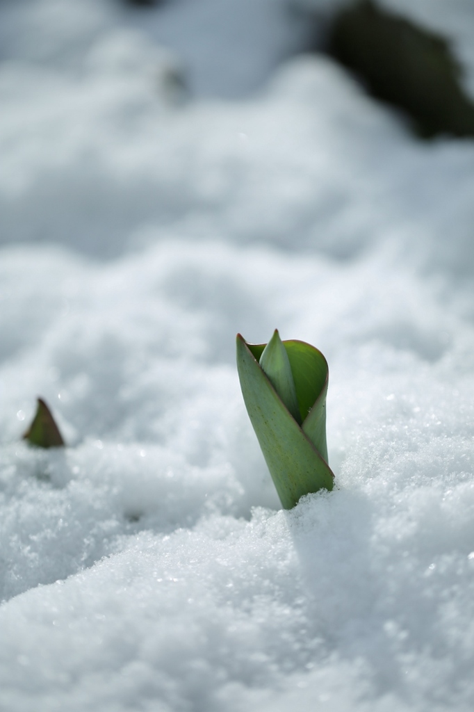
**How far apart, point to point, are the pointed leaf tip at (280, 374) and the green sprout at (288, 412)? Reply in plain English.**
Straight-line distance, the pointed leaf tip at (280, 374) to the green sprout at (288, 412): 1.4 centimetres.

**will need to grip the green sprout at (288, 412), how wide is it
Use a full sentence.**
The true width of the green sprout at (288, 412) is 2.9 centimetres.

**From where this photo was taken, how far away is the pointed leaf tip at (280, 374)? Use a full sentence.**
The distance from the camera to the pointed leaf tip at (280, 374) comes out to 30.4 centimetres.

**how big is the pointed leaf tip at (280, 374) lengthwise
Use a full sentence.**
The estimated length of the pointed leaf tip at (280, 374) is 3.6 centimetres.

